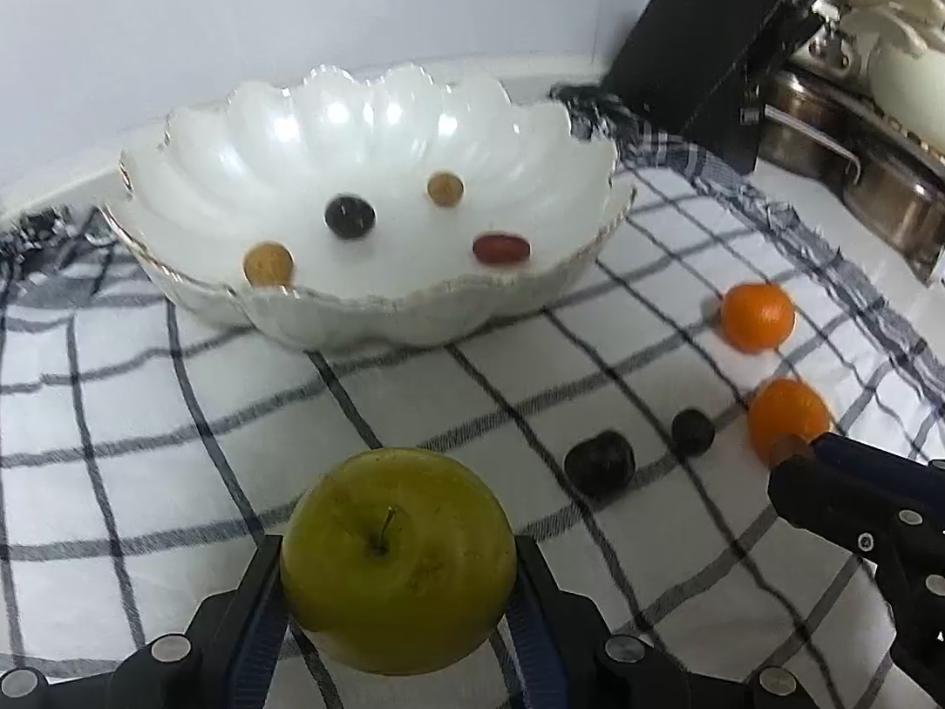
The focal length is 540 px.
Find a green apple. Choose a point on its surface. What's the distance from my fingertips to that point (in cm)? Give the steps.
Where the fingertips would meet: pixel (395, 551), depth ≈ 13.1 cm
Green apple: pixel (400, 548), depth ≈ 9.2 cm
Ahead = object depth - fingertip depth = 9.2 - 13.1 = -3.9 cm
Right of the fingertips ≈ 0.1 cm
Down from the fingertips ≈ -1.1 cm
Total distance = sqrt(ahead^2 + right^2 + down^2) = sqrt((-3.9)^2 + 0.1^2 + (-1.1)^2) = 4.1 cm
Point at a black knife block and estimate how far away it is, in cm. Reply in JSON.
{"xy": [681, 64], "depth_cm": 36.1}
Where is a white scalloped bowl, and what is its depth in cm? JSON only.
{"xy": [245, 170], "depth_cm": 32.8}
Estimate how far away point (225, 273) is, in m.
0.27
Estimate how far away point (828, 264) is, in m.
0.33
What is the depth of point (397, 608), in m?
0.09
